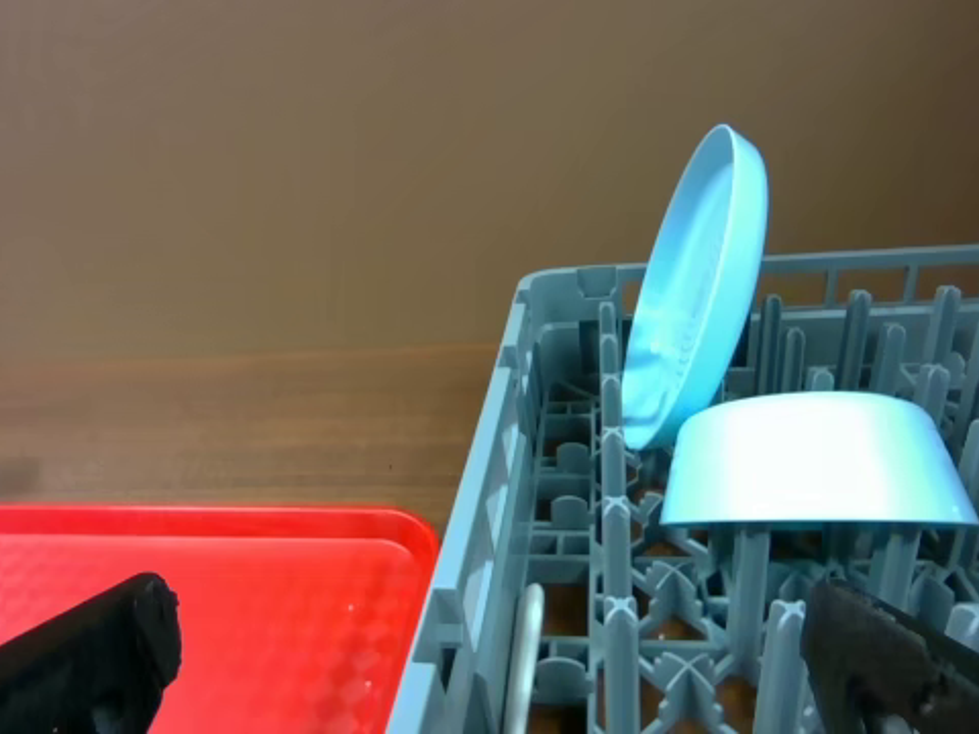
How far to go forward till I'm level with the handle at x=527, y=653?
12.4 centimeters
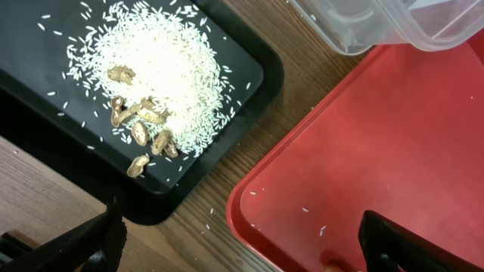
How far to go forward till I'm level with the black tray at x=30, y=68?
14.6 centimeters
